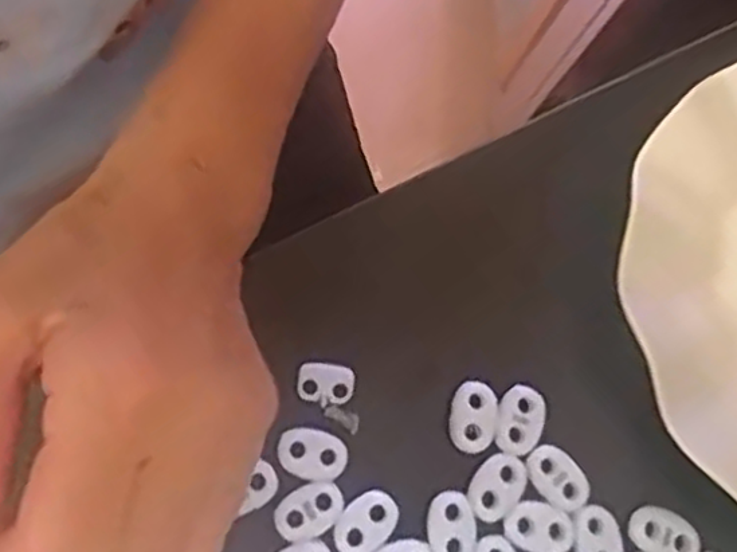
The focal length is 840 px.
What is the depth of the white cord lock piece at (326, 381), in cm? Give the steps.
Endpoints: (296, 383), (354, 383)
True size ≈ 2.0 cm
Size in the image = 354 − 296 = 58 px
Depth = focal length × true size ÷ size in the image = 840 × 2.0 ÷ 58 = 29.0 cm
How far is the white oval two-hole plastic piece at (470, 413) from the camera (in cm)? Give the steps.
Endpoints: (473, 380), (473, 454)
True size ≈ 2.5 cm
Size in the image = 454 − 380 = 74 px
Depth = focal length × true size ÷ size in the image = 840 × 2.5 ÷ 74 = 28.4 cm
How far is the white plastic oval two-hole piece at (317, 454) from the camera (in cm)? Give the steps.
Endpoints: (277, 454), (348, 454)
True size ≈ 2.3 cm
Size in the image = 348 − 277 = 71 px
Depth = focal length × true size ÷ size in the image = 840 × 2.3 ÷ 71 = 27.2 cm
